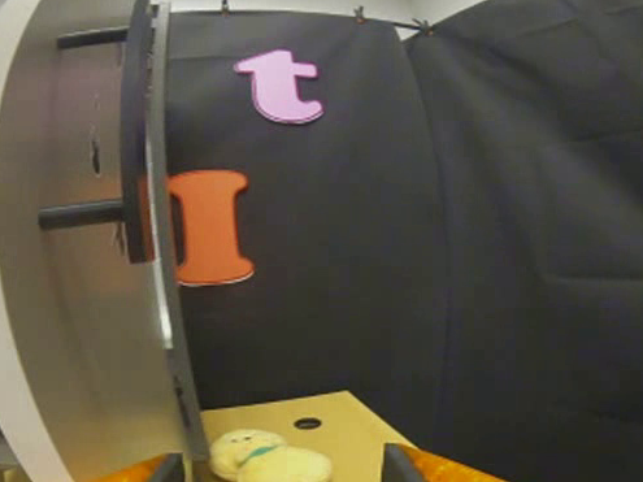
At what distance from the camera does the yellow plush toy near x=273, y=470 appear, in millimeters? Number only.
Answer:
530
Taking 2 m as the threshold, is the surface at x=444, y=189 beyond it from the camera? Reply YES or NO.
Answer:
NO
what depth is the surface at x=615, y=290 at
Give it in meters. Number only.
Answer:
0.746
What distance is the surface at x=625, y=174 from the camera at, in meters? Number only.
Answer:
0.735
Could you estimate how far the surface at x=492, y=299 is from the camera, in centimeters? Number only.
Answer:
101.3
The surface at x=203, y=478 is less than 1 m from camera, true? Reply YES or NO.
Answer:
YES
